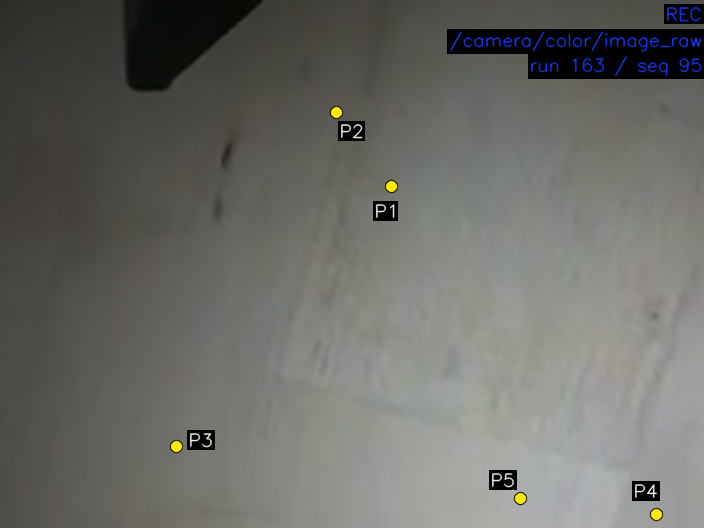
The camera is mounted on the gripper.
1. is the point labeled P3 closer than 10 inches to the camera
yep
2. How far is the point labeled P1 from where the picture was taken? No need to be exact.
5 inches
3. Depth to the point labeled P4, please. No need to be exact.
5 inches
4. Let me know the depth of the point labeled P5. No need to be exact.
5 inches
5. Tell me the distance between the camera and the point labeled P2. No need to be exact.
5 inches
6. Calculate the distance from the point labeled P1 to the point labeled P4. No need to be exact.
2 inches
